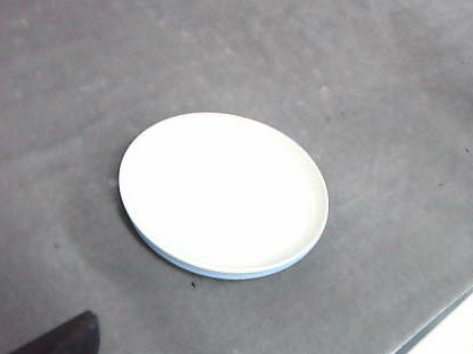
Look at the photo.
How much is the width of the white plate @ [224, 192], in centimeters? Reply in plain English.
The white plate @ [224, 192] measures 20.8 centimeters across.

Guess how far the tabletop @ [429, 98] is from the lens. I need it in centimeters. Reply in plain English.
The tabletop @ [429, 98] is at a depth of 70.1 centimeters.

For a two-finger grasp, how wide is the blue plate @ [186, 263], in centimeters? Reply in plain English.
The blue plate @ [186, 263] has a width of 20.8 centimeters.

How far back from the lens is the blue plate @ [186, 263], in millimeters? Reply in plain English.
From the viewpoint of this photo, the blue plate @ [186, 263] is 459 millimeters away.

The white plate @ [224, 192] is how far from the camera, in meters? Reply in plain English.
Measured from the camera, the white plate @ [224, 192] is 0.520 meters away.

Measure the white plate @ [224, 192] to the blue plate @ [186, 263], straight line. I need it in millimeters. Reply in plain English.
Straight-line distance, the white plate @ [224, 192] to the blue plate @ [186, 263]: 93 millimeters.

